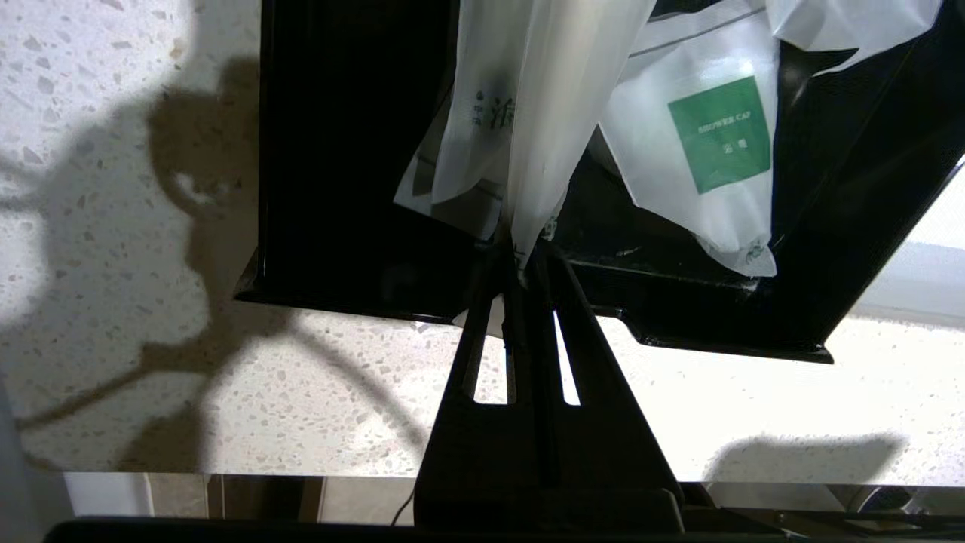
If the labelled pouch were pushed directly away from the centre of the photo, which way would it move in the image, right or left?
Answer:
Right.
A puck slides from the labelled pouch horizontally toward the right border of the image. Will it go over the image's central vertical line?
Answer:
No.
